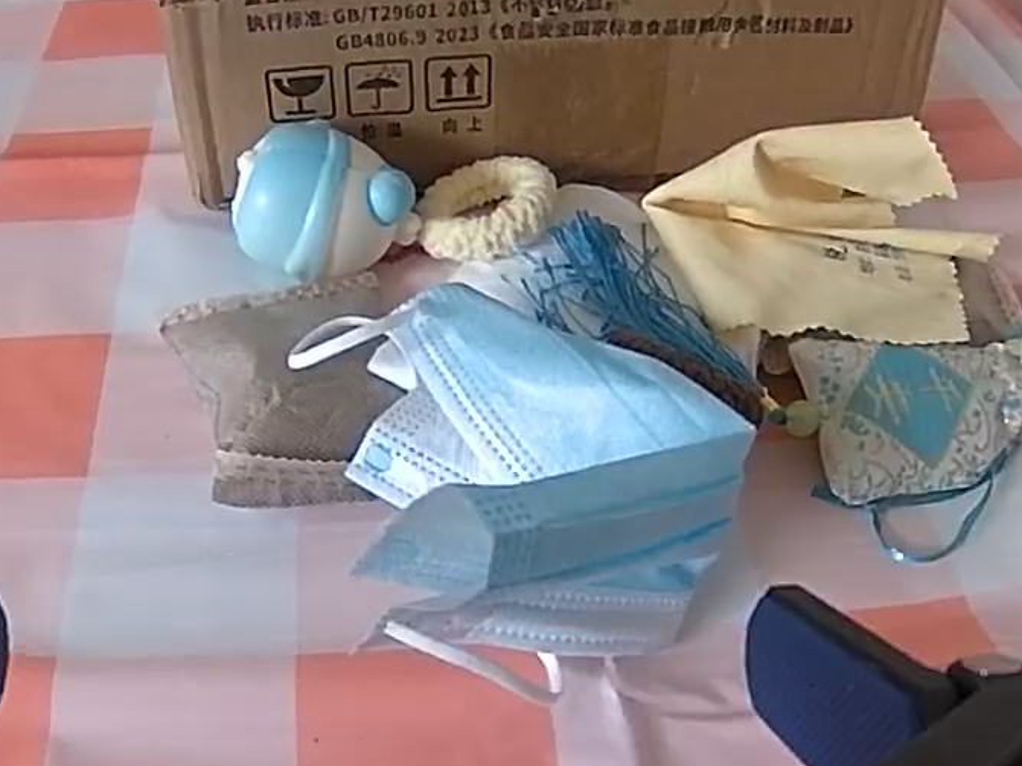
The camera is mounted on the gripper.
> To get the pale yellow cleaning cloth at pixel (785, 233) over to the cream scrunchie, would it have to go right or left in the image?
Left.
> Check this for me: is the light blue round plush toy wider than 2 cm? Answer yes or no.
Yes.
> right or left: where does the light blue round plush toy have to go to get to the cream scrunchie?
Right.
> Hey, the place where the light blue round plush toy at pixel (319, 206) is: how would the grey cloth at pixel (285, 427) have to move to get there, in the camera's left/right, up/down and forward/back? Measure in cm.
Right: 0.6 cm; up: 5.7 cm; forward: 4.1 cm.
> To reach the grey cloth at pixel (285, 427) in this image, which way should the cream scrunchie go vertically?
Down.
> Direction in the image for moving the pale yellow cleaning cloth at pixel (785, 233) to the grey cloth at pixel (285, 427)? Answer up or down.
Down.
